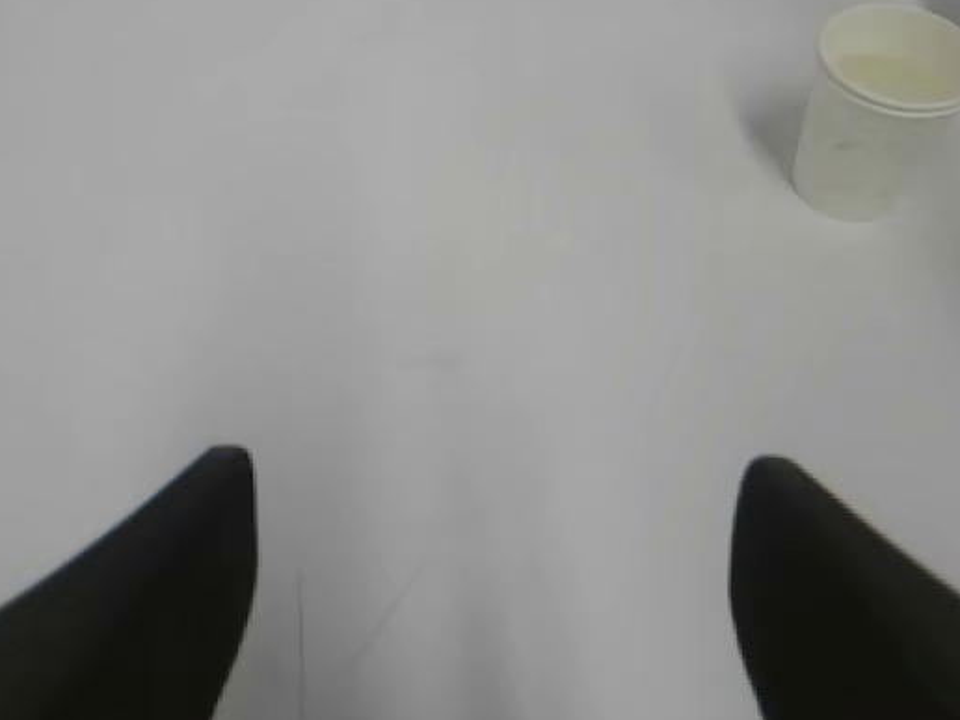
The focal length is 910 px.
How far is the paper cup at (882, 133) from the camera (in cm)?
42.1
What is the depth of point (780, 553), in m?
0.103
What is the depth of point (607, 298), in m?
0.425
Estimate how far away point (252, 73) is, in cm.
52.7
